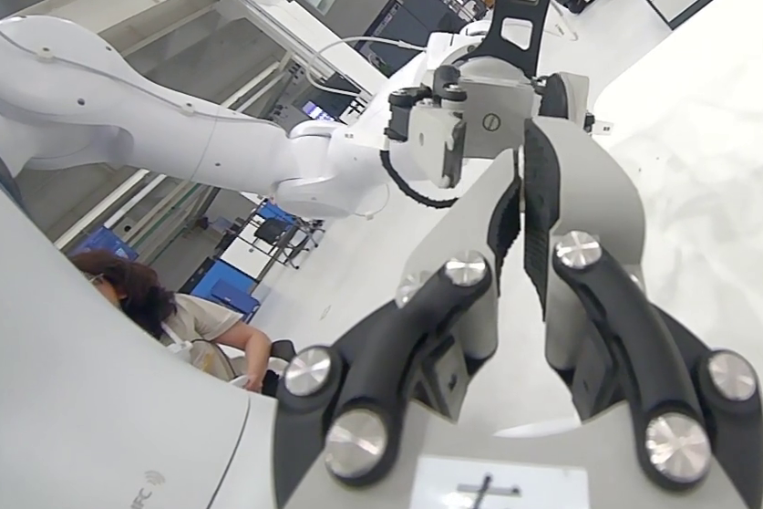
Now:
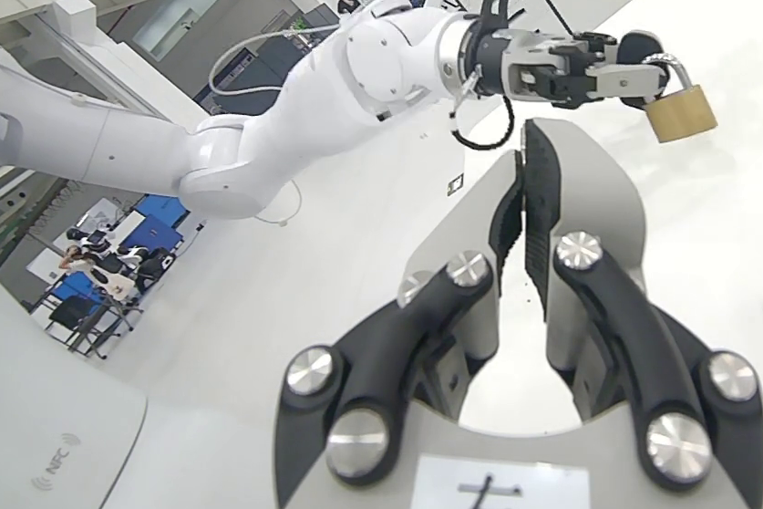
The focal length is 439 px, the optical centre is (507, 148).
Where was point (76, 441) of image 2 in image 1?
[159, 479]
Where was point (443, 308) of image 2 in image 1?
on the gripper
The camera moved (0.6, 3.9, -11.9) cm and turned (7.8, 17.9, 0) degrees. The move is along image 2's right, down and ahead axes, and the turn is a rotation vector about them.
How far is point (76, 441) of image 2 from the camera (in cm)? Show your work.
In image 1: (159, 479)
Lens distortion: too large to triangulate
Depth by eye: about 27.0 cm
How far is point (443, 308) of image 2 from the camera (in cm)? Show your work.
In image 1: it moves with the camera, so can't triangulate
Depth by eye: about 8.0 cm
